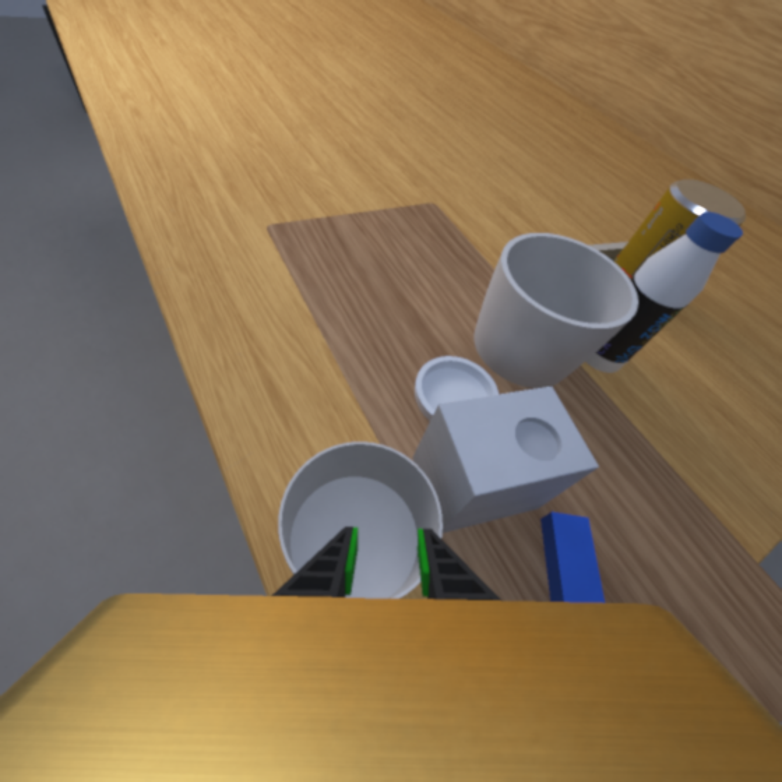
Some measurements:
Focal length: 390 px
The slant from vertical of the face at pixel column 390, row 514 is 90 degrees.
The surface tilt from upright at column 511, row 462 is 90 degrees.
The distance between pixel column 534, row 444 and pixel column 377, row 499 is 10.7 cm.
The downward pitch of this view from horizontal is 54 degrees.
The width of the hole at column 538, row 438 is 2.8 cm.
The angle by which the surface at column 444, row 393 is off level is 0 degrees.
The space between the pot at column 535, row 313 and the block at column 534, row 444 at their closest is 5.3 cm.
